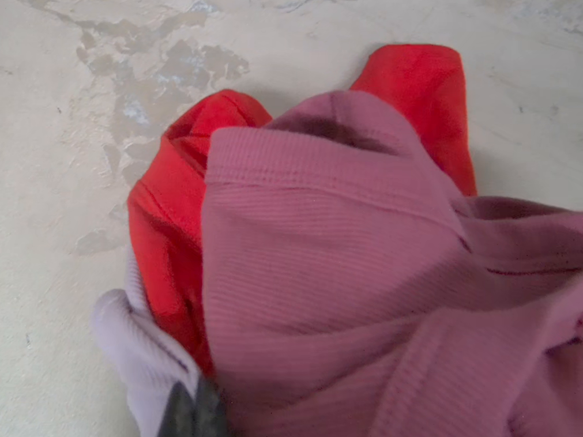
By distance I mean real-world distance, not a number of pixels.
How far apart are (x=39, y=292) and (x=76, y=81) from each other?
14.0 cm

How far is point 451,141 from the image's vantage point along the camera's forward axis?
278 millimetres

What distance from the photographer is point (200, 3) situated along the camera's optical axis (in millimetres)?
289

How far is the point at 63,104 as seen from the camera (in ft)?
0.781

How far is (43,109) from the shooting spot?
9.18 inches

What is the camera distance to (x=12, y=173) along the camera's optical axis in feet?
0.710

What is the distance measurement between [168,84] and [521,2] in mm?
293

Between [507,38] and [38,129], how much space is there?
35.6 centimetres

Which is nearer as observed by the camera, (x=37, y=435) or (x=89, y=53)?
(x=37, y=435)

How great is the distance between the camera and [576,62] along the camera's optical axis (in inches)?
13.77

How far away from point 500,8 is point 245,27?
0.206 meters

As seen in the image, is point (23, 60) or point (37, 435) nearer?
point (37, 435)

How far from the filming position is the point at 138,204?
0.173 meters

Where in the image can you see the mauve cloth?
(364, 295)

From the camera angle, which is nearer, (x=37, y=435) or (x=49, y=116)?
(x=37, y=435)

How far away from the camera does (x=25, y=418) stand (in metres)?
0.186

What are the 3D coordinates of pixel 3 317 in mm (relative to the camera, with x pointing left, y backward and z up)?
(163, -194, -54)

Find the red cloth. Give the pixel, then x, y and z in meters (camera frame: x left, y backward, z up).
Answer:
(168, 217), at (0.057, -0.172, 0.000)

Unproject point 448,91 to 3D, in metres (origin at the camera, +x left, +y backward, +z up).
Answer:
(-0.101, -0.293, 0.082)
